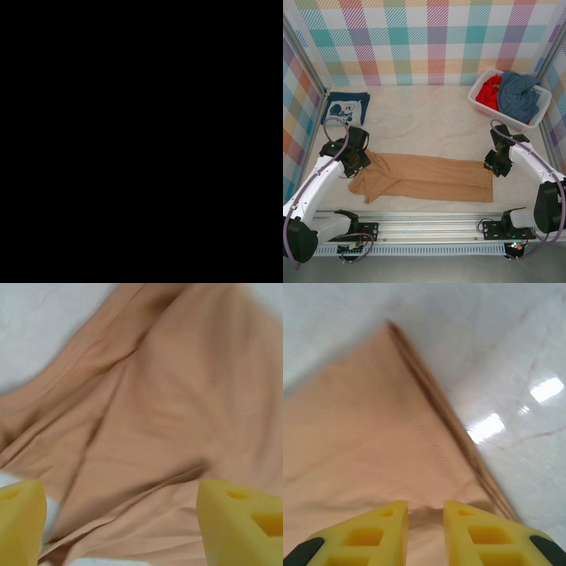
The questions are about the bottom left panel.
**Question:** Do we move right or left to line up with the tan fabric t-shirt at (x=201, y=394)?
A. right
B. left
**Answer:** A

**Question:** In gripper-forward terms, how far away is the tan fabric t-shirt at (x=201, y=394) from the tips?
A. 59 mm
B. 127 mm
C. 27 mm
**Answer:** B

